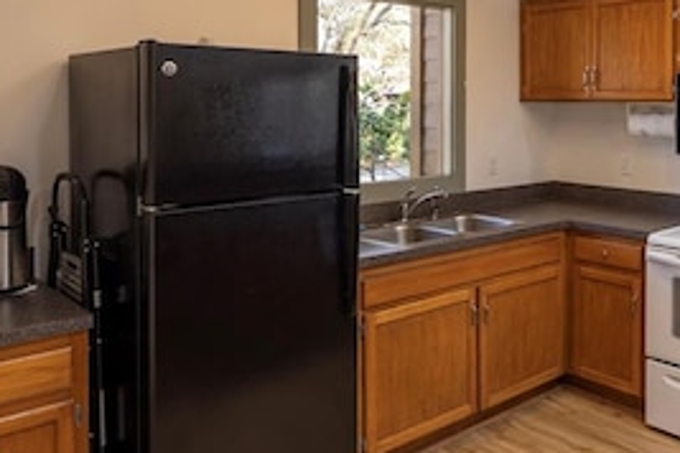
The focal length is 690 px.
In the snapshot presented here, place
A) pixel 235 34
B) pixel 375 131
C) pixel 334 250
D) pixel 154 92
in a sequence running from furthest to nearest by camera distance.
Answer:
1. pixel 375 131
2. pixel 235 34
3. pixel 334 250
4. pixel 154 92

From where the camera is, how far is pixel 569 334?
141 inches

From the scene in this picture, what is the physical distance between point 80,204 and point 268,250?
639 millimetres

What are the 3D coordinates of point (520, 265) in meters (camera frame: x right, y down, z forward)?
(0.89, 0.19, 3.33)

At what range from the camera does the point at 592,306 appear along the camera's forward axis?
345 cm

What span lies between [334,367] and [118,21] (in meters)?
1.53

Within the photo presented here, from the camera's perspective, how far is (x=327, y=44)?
3.37 metres

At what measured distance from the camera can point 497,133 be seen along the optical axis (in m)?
3.93

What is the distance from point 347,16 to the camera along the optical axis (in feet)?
11.2

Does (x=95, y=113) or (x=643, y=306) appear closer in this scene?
(x=95, y=113)

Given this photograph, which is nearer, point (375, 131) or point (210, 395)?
point (210, 395)

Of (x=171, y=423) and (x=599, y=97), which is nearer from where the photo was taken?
(x=171, y=423)

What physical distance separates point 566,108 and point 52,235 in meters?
2.76

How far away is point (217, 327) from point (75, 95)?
3.26 feet

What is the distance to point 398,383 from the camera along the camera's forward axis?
3.03 metres

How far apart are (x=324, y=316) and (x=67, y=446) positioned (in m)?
0.80

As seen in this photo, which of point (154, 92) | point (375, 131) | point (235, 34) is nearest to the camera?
point (154, 92)

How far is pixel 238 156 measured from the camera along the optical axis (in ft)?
7.53

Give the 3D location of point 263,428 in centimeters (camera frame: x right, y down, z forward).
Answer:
(-21, 64, 251)

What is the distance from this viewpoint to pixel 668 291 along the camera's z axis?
2.99m

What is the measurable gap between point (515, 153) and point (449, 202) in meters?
0.62

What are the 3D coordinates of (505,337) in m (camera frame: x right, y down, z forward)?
(0.80, 0.52, 3.33)

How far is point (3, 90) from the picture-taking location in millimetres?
2649
